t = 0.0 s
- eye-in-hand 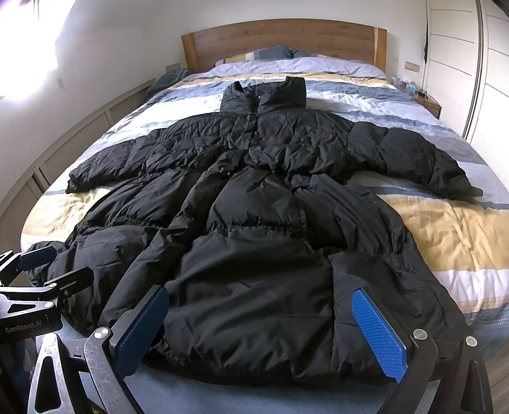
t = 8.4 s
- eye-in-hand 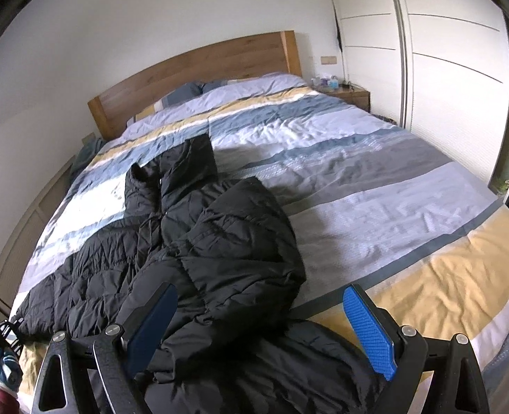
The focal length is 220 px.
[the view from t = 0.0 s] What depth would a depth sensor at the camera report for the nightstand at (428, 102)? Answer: Around 124.2 cm
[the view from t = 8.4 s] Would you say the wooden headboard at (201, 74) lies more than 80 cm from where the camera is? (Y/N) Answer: Y
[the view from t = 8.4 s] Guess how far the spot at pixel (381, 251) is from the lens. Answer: Around 29.9 cm
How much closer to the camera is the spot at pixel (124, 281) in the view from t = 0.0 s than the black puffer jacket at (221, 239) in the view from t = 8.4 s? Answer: 9.8 cm
